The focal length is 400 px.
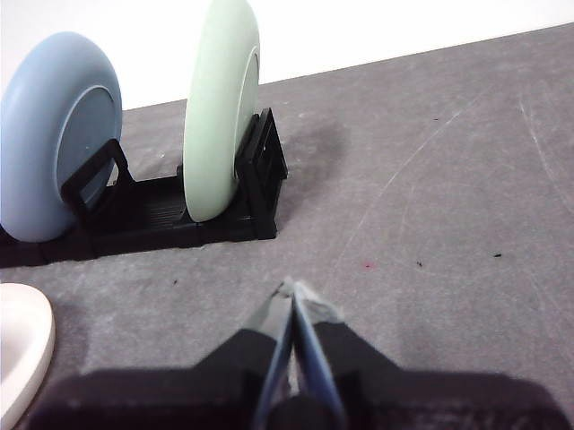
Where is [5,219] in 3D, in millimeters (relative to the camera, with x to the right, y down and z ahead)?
(-231, 5, 325)

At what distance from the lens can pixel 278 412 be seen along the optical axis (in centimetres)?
10.3

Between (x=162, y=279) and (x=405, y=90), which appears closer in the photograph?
(x=162, y=279)

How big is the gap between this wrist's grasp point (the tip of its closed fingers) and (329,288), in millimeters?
165

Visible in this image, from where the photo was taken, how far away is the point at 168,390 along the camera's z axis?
5.4 centimetres

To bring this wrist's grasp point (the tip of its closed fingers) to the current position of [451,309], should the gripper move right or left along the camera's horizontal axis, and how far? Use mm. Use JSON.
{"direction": "right", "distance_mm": 99}

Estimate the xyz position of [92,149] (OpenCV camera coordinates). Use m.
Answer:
(-0.198, -0.064, 0.400)

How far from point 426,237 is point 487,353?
10.6 centimetres

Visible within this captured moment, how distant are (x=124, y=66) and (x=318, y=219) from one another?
0.578m

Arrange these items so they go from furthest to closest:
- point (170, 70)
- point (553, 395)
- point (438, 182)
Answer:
point (170, 70) → point (438, 182) → point (553, 395)

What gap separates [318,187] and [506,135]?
0.642 ft

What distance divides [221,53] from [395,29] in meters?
0.506

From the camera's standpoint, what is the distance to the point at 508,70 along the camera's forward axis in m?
0.544

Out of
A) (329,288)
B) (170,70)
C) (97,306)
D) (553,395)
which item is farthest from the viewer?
(170,70)

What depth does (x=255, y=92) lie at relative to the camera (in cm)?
35.6

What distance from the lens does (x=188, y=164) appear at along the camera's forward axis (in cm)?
28.2

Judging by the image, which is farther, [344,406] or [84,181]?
[84,181]

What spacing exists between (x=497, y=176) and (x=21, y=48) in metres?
0.826

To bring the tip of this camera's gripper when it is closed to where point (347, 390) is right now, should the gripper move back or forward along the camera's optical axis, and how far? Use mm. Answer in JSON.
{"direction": "back", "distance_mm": 68}

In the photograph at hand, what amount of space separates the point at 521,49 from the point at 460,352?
54.0 cm

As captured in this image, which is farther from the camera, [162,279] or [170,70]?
[170,70]

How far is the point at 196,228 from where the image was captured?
364 millimetres

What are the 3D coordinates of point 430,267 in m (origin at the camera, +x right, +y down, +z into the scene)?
(0.097, 0.038, 0.288)

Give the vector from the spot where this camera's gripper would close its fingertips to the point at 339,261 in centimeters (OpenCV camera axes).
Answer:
(3.5, 1.1, 18.1)

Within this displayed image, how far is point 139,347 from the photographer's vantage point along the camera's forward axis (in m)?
0.288

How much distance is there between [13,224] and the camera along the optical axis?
33.3 centimetres

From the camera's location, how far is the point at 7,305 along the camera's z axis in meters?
0.329
